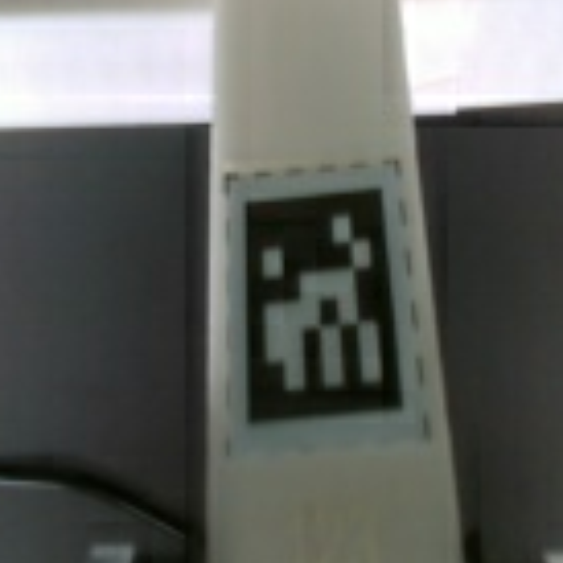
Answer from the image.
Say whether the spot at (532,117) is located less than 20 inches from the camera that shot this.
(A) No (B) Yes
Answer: B
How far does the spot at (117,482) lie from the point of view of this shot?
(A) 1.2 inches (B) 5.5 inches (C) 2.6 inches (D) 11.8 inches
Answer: D
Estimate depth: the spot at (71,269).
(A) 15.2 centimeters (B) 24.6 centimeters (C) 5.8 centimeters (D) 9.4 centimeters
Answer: B
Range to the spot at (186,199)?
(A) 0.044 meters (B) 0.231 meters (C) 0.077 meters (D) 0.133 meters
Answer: B
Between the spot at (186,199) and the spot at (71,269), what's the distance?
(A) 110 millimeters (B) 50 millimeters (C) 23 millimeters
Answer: B
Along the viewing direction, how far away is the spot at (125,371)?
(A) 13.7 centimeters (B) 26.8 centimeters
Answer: B
